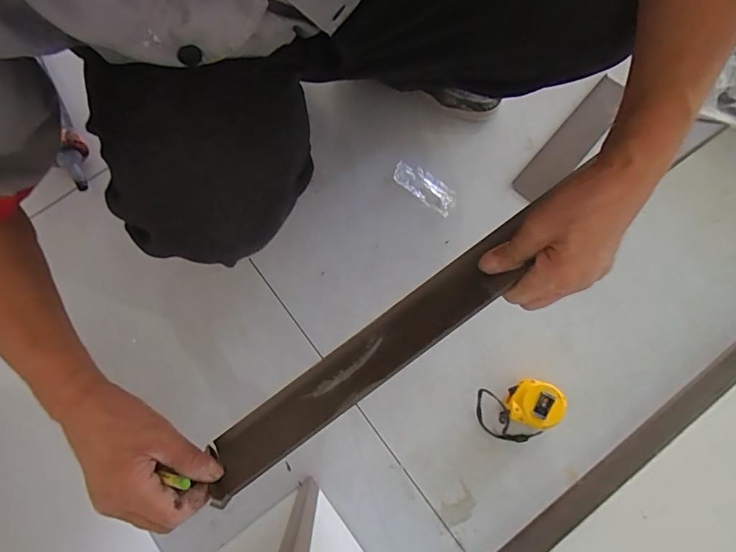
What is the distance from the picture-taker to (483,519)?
23.31 inches

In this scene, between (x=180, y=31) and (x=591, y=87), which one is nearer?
(x=180, y=31)

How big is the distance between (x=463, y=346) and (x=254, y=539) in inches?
14.58

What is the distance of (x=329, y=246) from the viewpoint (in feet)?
2.155

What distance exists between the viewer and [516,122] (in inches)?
28.30

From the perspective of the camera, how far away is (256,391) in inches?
23.01

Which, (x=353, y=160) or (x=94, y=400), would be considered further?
(x=353, y=160)

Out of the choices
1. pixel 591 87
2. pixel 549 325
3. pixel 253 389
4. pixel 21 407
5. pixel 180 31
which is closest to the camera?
pixel 180 31

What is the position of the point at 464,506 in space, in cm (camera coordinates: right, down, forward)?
(12.4, 30.2, 59.2)

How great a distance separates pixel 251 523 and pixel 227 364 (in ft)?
0.676

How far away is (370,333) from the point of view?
394 millimetres

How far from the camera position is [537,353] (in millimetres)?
632

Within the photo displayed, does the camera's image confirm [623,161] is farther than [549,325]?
No

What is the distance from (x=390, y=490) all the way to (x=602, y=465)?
27.7 centimetres

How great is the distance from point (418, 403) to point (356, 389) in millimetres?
288

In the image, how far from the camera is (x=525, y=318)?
64.4 cm

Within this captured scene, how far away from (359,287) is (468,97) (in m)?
0.328

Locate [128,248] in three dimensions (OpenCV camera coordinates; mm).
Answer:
(-361, -41, 631)

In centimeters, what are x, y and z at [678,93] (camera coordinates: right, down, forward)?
(19.1, -11.3, 29.4)

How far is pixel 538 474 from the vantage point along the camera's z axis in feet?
2.004

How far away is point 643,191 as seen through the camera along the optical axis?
1.041 ft

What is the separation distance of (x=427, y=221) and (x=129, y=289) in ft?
1.498

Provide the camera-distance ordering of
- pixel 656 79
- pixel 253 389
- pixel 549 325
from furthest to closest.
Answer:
1. pixel 549 325
2. pixel 253 389
3. pixel 656 79
